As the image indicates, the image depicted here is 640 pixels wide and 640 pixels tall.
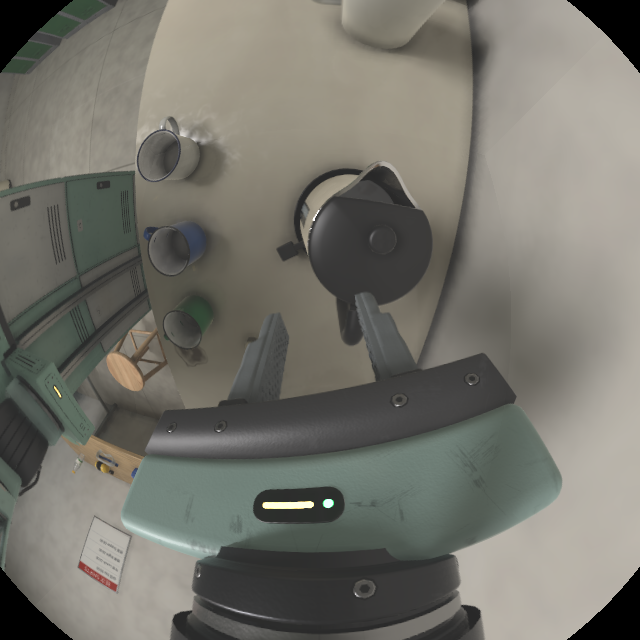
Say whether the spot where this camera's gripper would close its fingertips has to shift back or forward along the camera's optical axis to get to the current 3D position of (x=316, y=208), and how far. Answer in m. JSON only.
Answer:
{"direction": "forward", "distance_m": 0.060}

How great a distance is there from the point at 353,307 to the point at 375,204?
0.100 m

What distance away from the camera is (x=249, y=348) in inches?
4.74

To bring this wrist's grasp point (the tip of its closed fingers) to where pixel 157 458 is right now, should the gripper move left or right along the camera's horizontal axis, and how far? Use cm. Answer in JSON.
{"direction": "left", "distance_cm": 4.9}

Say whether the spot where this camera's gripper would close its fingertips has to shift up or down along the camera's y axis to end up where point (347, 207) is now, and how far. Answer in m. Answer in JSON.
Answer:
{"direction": "up", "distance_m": 0.092}

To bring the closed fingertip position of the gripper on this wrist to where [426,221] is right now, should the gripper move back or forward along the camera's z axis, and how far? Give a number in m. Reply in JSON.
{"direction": "forward", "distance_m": 0.040}

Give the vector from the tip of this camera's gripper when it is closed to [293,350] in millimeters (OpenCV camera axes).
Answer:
(-59, 70, 382)

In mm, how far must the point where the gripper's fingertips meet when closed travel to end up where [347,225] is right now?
90

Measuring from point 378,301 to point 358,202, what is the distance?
3.78 inches

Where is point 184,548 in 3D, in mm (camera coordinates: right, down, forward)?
(-30, 51, 31)

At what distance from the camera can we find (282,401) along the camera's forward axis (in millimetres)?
67

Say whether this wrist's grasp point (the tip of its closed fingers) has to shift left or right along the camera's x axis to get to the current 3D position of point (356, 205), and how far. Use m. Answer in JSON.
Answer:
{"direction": "right", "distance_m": 0.030}

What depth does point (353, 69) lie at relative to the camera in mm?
252

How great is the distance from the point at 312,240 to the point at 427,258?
10.9 centimetres

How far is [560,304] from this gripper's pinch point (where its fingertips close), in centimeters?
27.9

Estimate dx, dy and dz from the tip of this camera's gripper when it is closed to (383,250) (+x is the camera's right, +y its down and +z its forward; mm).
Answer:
(50, -53, 32)

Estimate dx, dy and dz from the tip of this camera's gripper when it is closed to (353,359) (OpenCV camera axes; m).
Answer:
(0.076, 0.092, 0.396)

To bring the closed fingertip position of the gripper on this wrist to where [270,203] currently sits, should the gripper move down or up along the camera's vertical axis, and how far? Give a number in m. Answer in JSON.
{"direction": "up", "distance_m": 0.198}

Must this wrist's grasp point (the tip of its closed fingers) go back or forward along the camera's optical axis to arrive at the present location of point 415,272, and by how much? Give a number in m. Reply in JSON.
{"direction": "forward", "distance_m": 0.063}

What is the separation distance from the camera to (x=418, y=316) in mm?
493
